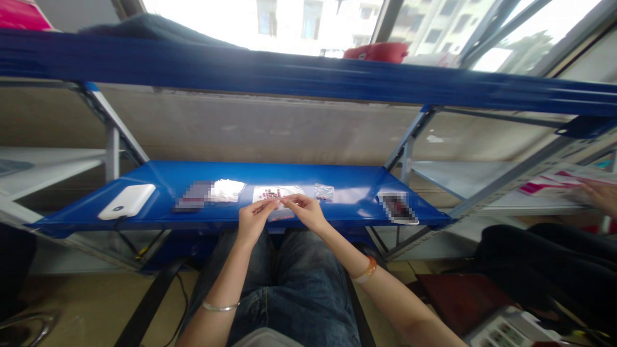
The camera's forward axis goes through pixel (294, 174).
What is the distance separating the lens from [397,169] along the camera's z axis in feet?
2.537

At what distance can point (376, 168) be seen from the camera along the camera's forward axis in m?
0.787

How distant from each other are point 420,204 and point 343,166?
366 mm

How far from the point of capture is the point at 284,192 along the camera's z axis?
0.528 m

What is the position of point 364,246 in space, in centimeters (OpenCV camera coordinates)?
(19.1, 26.2, 42.1)

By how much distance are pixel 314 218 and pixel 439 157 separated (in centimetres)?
119.9

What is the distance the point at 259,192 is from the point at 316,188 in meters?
0.206

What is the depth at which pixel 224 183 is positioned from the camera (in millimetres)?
519

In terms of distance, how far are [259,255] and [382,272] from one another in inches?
13.24

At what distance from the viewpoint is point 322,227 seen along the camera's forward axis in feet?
0.969

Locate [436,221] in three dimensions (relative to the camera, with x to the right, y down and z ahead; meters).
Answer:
(0.454, 0.201, 0.491)

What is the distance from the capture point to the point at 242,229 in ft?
0.948

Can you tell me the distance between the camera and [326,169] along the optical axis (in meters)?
0.757

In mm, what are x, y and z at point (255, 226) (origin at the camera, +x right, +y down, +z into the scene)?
(-74, 131, 292)

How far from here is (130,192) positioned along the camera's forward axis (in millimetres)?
442

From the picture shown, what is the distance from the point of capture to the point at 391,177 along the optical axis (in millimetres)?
810
